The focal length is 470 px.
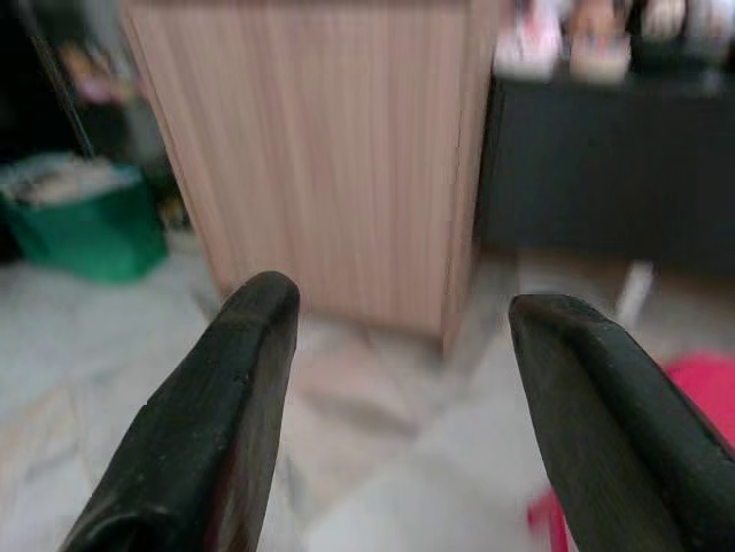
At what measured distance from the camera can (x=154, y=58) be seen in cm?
77.9

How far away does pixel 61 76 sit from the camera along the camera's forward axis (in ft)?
3.824

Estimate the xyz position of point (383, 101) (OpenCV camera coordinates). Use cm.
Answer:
(1.6, -25.7, 69.4)

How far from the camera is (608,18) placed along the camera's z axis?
2.841 ft

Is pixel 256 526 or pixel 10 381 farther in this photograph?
pixel 10 381

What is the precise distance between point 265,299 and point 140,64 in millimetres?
886

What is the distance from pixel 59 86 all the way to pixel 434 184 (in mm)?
1041

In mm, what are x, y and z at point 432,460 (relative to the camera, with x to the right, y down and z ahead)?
(109, 339, 836)

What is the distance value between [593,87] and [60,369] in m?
1.204

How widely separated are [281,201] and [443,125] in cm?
34.7

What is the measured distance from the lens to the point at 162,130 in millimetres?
870

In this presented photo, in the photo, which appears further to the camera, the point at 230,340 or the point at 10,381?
the point at 10,381

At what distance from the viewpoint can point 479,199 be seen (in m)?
0.923

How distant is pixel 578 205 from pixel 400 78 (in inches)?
16.95

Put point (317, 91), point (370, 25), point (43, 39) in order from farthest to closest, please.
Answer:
1. point (43, 39)
2. point (317, 91)
3. point (370, 25)

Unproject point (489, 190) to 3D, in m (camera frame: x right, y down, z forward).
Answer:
(0.229, -0.162, 0.905)

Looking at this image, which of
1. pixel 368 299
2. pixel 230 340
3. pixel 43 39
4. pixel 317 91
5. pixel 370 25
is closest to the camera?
pixel 230 340

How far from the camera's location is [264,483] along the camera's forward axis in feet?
0.250

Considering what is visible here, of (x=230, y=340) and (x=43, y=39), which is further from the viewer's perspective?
(x=43, y=39)

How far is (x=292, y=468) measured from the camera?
0.832 meters

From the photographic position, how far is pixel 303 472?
0.826 meters

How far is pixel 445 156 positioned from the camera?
0.716m

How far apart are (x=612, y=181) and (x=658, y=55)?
0.211 m
